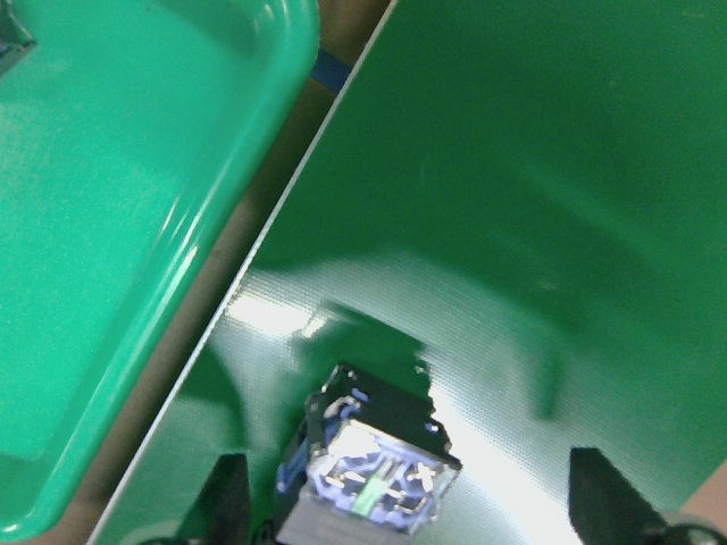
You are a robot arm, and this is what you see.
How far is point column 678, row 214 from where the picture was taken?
5.3 inches
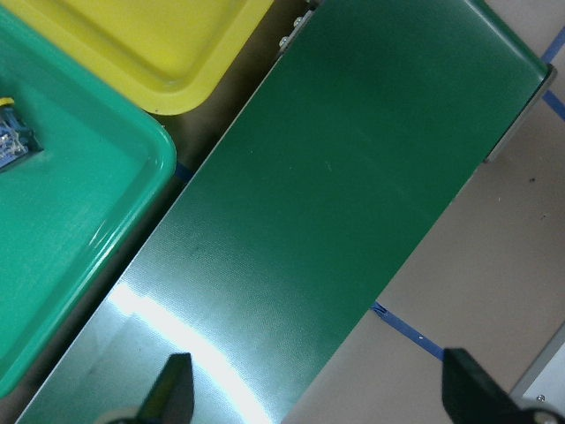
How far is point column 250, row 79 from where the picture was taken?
12.3 inches
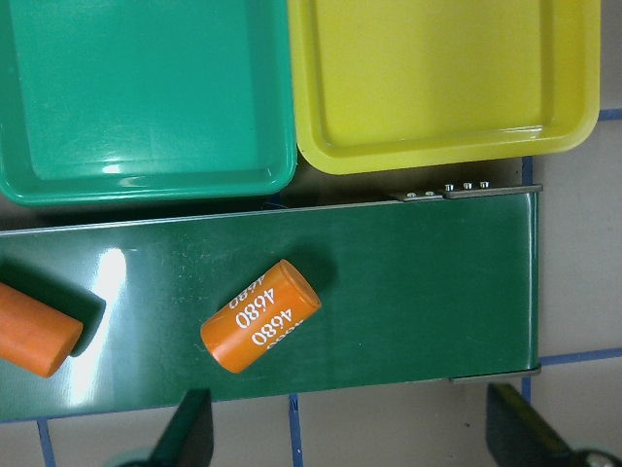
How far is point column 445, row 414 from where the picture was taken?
18.0 inches
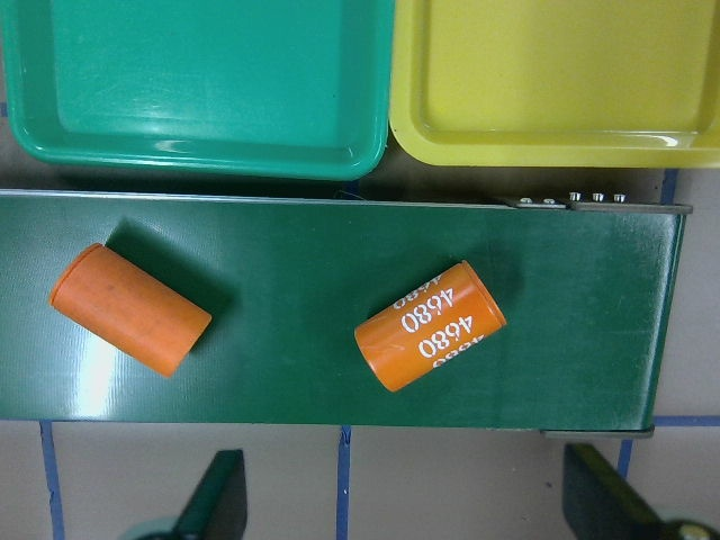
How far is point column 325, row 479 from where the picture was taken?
17.2 inches
